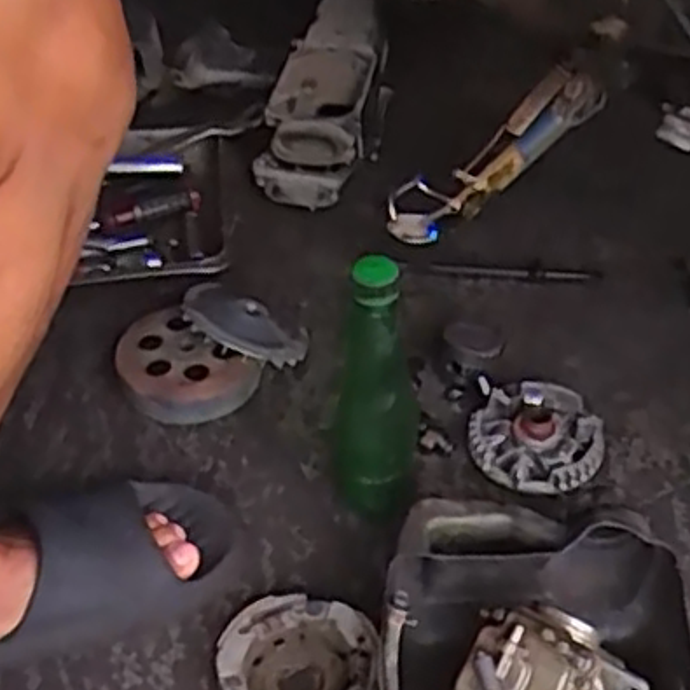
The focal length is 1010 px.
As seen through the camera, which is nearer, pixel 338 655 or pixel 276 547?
pixel 338 655

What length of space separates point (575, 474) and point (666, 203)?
1.220 feet

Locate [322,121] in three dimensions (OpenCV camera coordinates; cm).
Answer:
(-2.3, -22.8, 104.5)

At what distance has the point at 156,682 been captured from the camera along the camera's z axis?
25.74 inches

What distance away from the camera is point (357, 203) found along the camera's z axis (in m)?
1.096

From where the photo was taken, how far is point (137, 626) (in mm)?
674

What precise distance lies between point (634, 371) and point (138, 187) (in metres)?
0.535

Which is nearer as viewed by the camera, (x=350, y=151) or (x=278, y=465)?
(x=278, y=465)

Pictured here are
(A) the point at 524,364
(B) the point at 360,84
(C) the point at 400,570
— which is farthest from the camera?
(B) the point at 360,84

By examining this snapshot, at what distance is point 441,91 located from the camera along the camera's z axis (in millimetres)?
1443

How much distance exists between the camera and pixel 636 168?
0.994 m

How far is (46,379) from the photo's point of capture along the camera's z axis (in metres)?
0.870

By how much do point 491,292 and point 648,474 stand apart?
0.258 m

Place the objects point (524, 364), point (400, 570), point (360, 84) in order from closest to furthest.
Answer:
1. point (400, 570)
2. point (524, 364)
3. point (360, 84)

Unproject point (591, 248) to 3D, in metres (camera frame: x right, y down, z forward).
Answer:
(0.253, -0.098, 1.042)

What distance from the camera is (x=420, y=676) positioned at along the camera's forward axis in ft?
2.086

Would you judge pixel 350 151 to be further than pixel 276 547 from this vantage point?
Yes

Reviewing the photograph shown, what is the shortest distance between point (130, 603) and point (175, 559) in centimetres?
4.4

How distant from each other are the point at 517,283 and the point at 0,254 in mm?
586

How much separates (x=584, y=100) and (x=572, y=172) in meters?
0.240

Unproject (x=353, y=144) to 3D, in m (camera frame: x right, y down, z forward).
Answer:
(0.009, -0.202, 1.033)

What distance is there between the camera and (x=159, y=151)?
109.8 centimetres

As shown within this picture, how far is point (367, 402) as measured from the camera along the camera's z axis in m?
0.683
